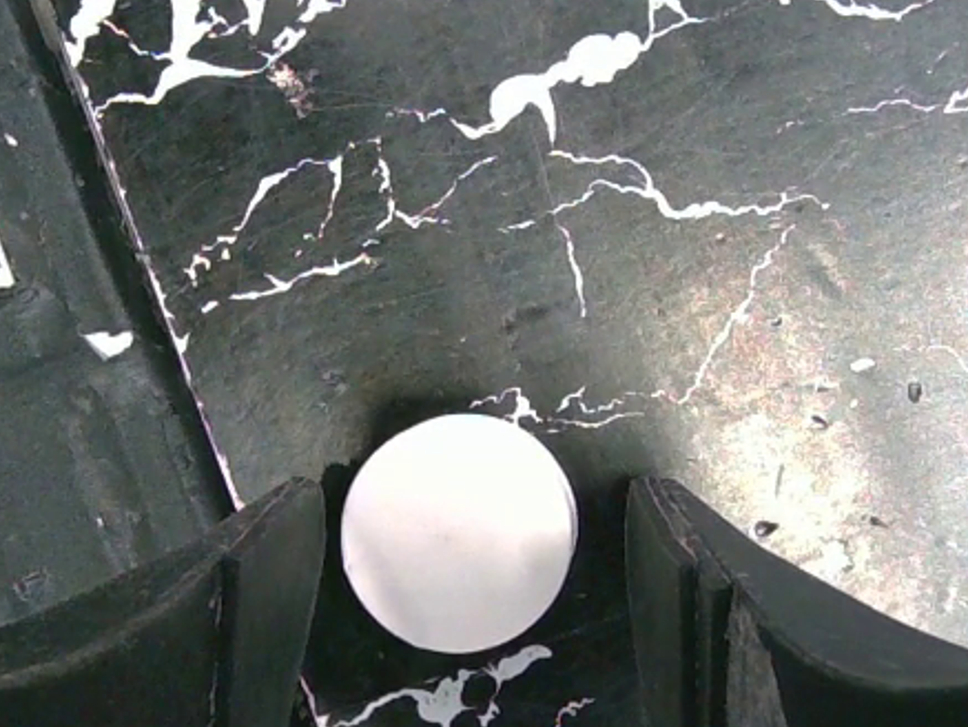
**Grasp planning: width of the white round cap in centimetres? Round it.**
4 cm

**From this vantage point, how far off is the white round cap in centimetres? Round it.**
15 cm

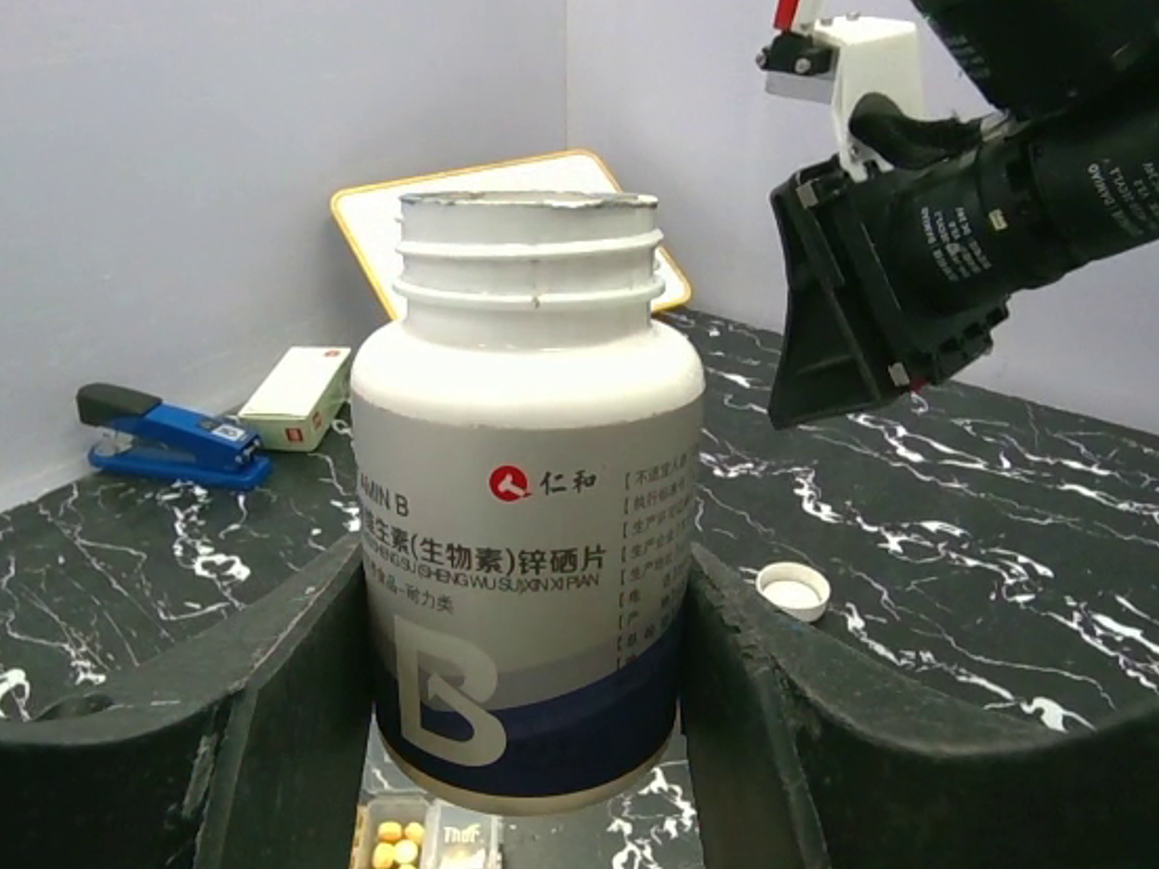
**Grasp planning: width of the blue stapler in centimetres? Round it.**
5 cm

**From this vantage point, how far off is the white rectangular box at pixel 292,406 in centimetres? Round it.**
62 cm

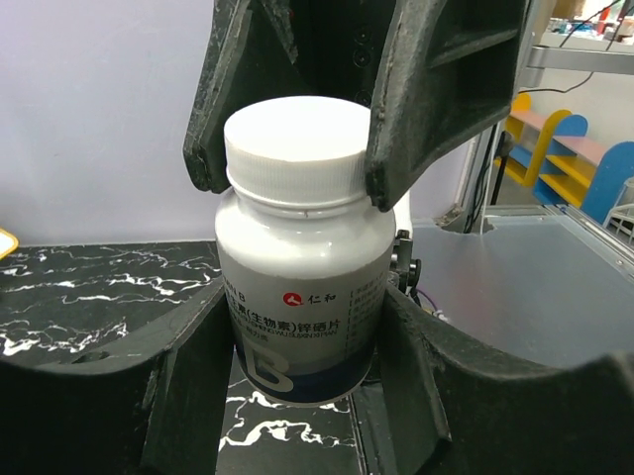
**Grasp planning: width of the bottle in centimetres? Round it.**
5 cm

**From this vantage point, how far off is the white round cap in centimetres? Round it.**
8 cm

